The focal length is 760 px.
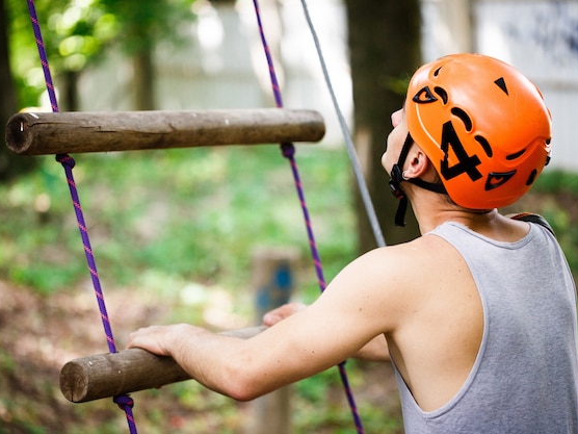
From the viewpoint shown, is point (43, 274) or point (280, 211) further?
point (280, 211)

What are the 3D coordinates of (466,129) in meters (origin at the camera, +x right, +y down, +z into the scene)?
(0.41, -0.20, 1.77)

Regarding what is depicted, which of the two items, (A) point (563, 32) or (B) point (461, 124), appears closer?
(B) point (461, 124)

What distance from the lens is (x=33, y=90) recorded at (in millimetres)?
9396

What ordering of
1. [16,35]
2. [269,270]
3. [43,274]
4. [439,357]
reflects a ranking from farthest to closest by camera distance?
[16,35] > [43,274] > [269,270] > [439,357]

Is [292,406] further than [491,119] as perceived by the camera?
Yes

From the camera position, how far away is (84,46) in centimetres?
1000

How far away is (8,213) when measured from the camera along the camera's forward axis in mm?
7614

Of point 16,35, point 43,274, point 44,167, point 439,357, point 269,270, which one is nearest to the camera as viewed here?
point 439,357

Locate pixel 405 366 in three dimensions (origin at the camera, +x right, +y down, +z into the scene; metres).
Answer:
(0.28, 0.36, 1.81)

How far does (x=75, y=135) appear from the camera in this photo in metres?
2.03

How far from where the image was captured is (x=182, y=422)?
4.95 meters

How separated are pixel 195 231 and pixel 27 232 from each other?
1.81 meters

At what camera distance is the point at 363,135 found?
18.6 feet

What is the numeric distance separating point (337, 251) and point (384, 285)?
5823 millimetres

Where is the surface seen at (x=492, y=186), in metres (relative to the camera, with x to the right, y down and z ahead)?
(0.48, -0.07, 1.80)

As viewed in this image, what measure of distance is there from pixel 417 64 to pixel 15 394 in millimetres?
3504

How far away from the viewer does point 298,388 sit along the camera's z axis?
17.8ft

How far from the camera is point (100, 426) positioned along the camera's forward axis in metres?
4.67

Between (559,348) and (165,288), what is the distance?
5.32 meters

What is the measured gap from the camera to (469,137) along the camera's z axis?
1768 millimetres

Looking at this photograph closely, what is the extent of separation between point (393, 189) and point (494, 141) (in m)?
0.31

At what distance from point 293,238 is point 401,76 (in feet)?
9.60
